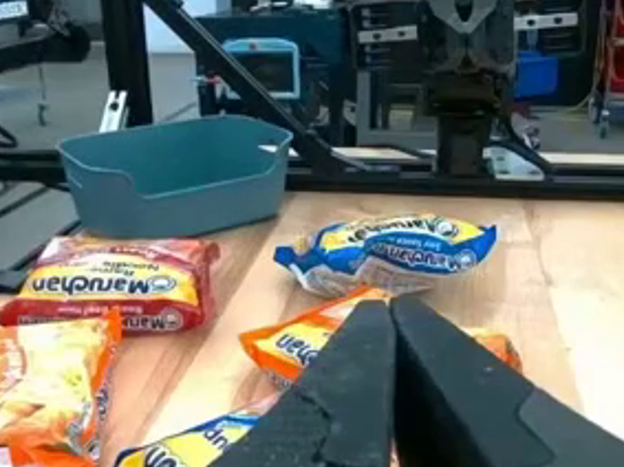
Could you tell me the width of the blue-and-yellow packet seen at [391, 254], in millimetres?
49
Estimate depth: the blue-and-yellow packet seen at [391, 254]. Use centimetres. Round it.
48
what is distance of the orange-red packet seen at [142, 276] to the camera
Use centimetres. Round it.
49
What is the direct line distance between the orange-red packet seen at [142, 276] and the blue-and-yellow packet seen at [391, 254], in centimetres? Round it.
17
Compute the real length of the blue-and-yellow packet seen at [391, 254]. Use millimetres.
160
